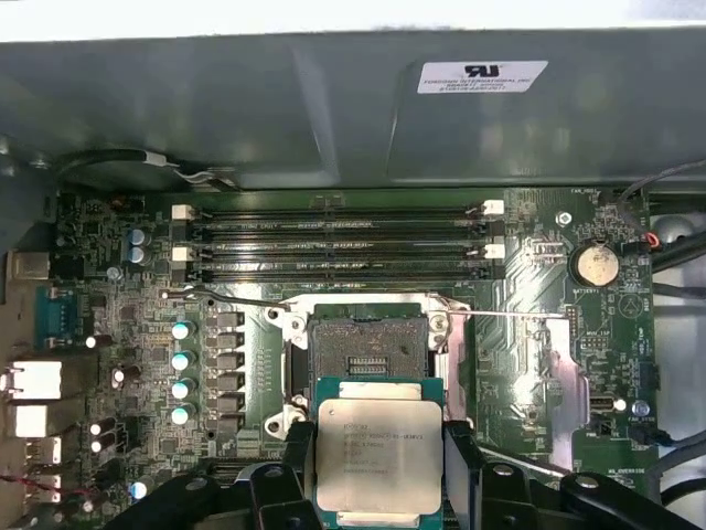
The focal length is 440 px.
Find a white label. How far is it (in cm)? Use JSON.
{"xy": [471, 76], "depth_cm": 11.2}
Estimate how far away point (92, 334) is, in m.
0.222
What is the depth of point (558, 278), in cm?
21.8
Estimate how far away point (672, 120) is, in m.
0.140
